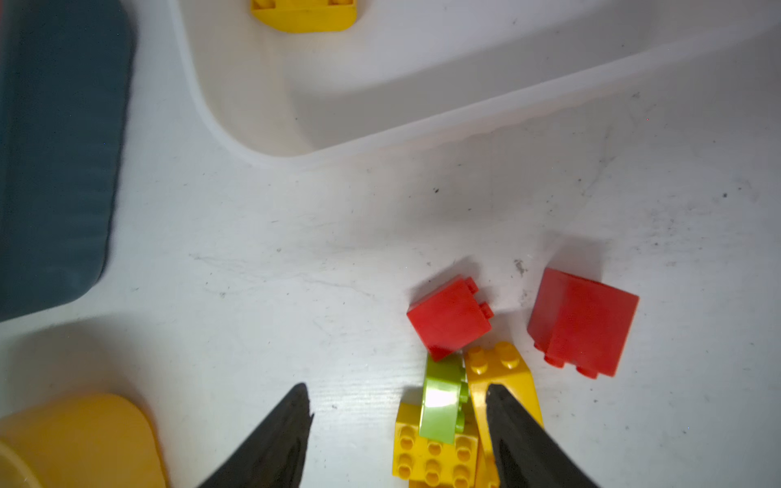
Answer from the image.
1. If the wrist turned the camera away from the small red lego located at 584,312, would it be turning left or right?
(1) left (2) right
(1)
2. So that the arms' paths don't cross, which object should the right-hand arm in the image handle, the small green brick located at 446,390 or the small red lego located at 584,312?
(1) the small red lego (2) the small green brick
(1)
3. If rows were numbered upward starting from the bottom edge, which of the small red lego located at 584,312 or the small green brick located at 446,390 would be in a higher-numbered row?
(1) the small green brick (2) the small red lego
(2)
